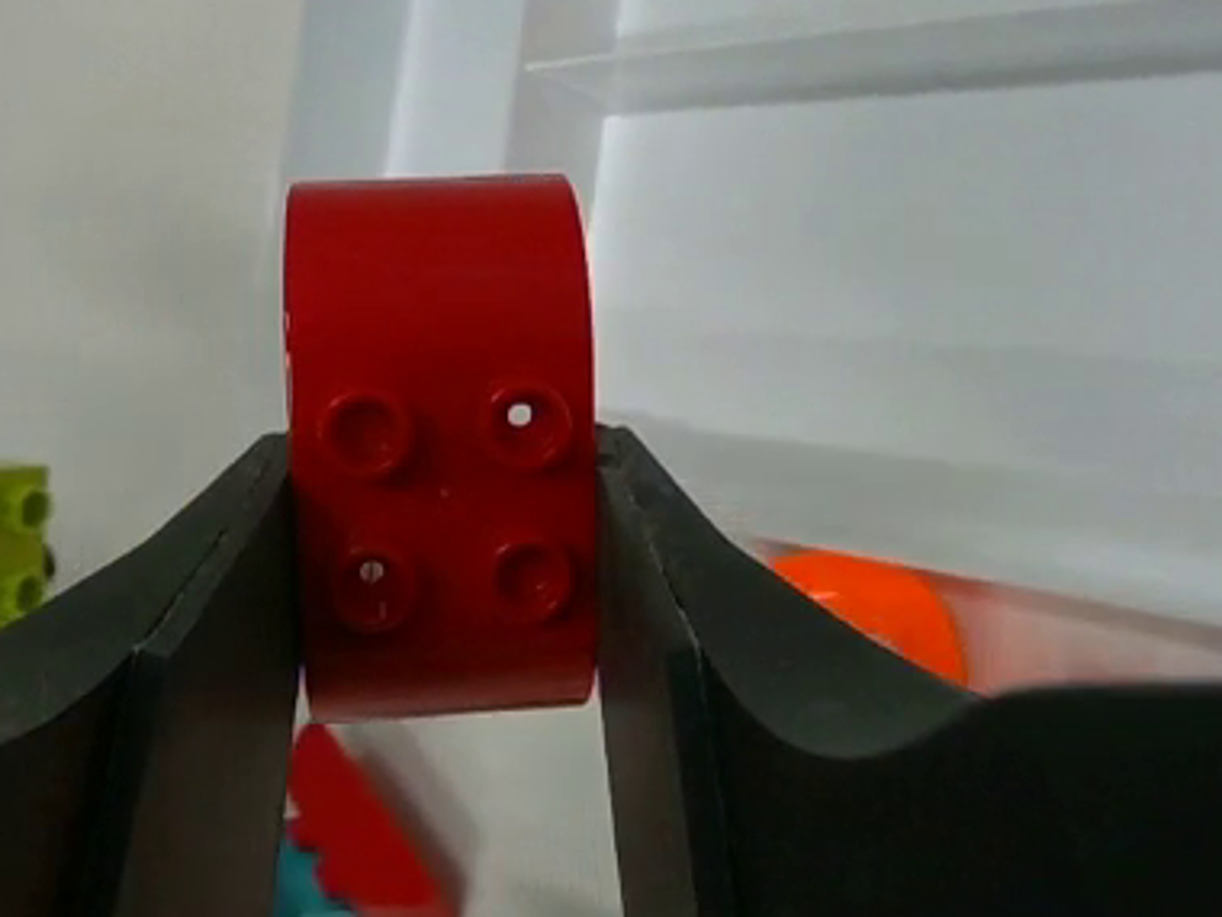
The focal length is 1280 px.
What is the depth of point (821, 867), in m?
0.050
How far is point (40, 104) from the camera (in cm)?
58.6
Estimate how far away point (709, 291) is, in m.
0.305
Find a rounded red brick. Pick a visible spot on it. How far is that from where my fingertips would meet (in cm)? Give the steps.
Where the fingertips would meet: at (453, 460), depth ≈ 14.9 cm
Rounded red brick: at (435, 432), depth ≈ 12.6 cm
Ahead = object depth - fingertip depth = 12.6 - 14.9 = -2.3 cm
Right of the fingertips ≈ -0.1 cm
Down from the fingertips ≈ -0.6 cm
Total distance = √(ahead² + right² + down²) = √((-2.3)² + (-0.1)² + (-0.6)²) = 2.4 cm
